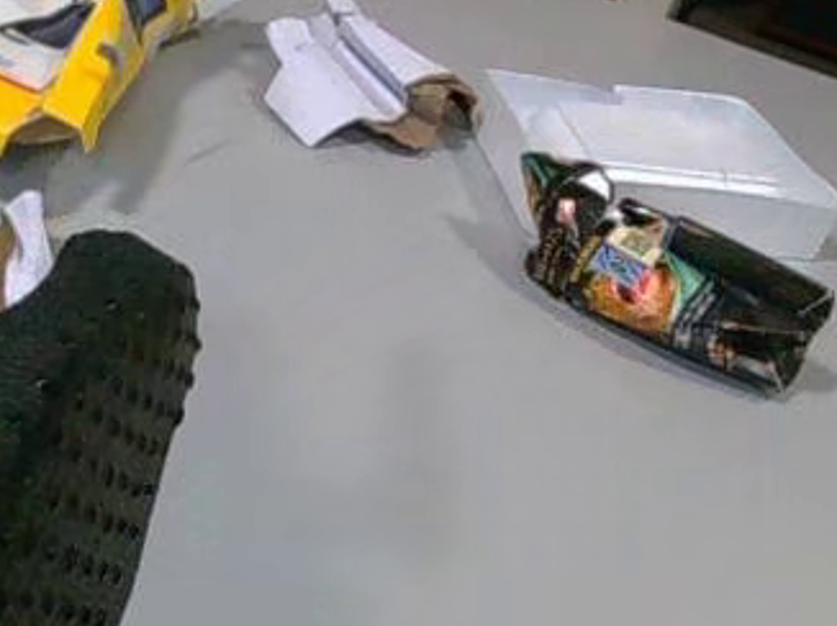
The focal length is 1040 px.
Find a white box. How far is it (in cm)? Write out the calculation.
Location: (691, 152)
Opposite edges: (482, 147), (829, 185)
Span in the image = √((829 - 482)² + (185 - 147)²) = 349 px
True span ≈ 15.5 cm
Distance = focal length · true span / span in the image = 1040 · 15.5 / 349 = 46.2 cm
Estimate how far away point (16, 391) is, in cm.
6.8
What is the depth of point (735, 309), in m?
0.35
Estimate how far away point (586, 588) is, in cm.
26.4
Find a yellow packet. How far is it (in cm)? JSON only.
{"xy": [6, 50], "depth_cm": 38.5}
